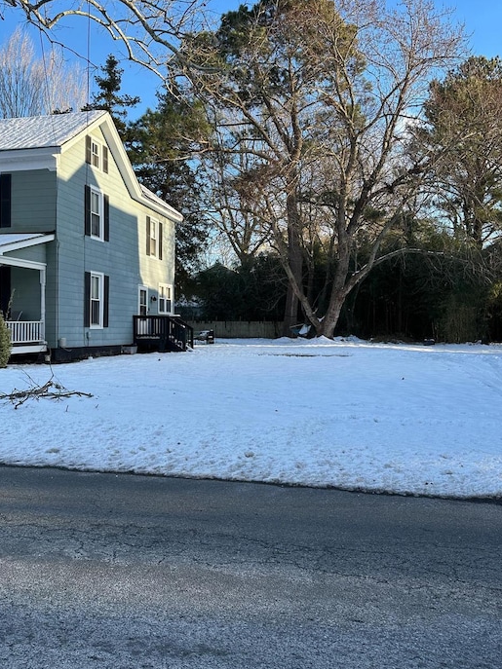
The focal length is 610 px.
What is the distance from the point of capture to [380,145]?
87.7 ft

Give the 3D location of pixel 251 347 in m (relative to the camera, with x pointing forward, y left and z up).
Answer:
(25.41, 0.00, -0.52)

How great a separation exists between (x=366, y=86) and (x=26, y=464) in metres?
24.1

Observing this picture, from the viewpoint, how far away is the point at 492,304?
30083mm

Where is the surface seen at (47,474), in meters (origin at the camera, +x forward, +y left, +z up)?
(6.29, 2.09, -1.44)

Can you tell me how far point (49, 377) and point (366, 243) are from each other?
22.8 metres

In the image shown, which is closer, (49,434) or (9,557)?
(9,557)

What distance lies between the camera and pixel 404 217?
27.6 m

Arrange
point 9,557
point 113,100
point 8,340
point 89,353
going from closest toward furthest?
point 9,557 < point 8,340 < point 89,353 < point 113,100

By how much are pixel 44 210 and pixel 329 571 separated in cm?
1550

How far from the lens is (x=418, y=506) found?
5316mm

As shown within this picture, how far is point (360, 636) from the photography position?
9.90ft

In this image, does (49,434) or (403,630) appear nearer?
(403,630)

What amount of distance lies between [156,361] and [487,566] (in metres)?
13.8

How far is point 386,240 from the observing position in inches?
1235

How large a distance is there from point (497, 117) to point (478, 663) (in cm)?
2495

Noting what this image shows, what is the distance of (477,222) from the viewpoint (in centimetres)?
3065

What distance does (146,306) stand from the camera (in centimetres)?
2438

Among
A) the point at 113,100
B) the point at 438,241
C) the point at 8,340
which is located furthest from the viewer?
the point at 113,100

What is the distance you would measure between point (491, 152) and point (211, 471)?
23.1 m

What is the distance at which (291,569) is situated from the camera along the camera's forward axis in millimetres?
3864

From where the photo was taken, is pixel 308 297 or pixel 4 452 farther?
pixel 308 297

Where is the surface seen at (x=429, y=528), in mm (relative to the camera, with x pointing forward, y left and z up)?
(4725, -1357, -1475)
